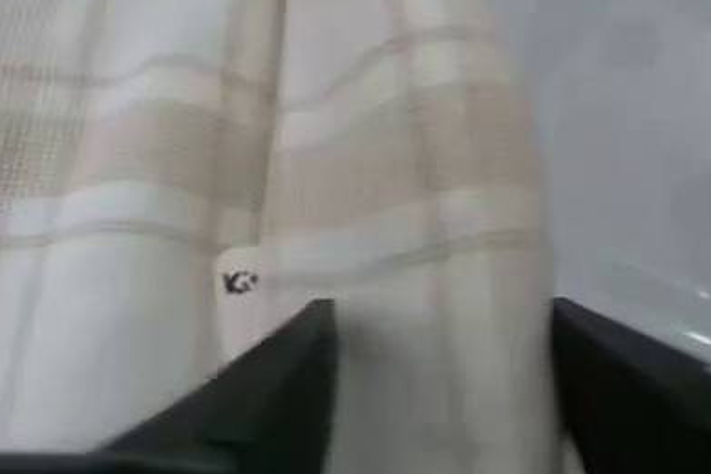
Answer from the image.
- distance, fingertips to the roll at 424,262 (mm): 14
